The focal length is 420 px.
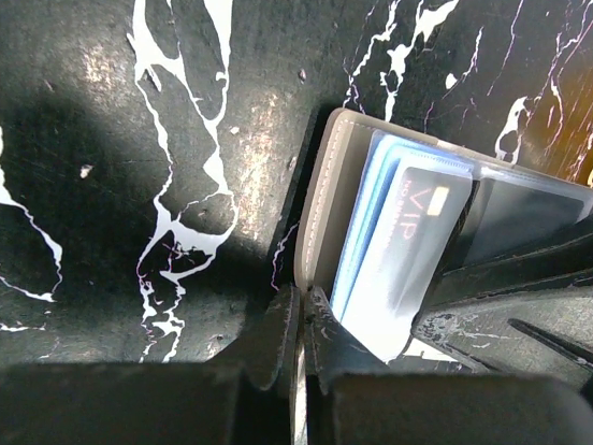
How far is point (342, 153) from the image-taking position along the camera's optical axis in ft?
0.447

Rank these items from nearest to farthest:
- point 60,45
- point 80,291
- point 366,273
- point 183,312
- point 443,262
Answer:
1. point 60,45
2. point 80,291
3. point 183,312
4. point 366,273
5. point 443,262

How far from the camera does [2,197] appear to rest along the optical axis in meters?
0.091

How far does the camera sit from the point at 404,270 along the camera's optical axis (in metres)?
0.167

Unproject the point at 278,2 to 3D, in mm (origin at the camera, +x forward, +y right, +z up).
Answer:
(111, -5, 57)

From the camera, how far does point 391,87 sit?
0.144 metres

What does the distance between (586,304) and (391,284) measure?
6.8 centimetres

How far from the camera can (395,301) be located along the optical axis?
0.565 ft

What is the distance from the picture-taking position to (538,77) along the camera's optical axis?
195 millimetres

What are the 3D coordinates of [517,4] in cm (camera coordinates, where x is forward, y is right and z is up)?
(16.6, 8.8, 8.6)

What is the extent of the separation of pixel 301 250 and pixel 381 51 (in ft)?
0.230

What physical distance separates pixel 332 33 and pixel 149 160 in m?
0.064

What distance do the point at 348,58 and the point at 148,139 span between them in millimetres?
65

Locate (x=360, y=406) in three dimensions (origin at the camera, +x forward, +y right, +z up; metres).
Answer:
(0.031, 0.005, -0.014)

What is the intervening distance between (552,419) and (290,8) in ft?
0.367

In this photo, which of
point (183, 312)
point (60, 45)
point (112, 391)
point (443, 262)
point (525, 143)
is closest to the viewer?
point (112, 391)

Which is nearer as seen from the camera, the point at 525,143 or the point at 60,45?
the point at 60,45

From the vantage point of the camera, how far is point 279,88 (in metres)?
0.120

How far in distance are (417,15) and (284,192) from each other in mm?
73

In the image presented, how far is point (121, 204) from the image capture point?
0.107 m

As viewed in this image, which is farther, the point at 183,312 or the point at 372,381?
the point at 183,312

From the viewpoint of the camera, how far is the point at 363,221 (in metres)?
0.143

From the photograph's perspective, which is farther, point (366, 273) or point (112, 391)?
point (366, 273)
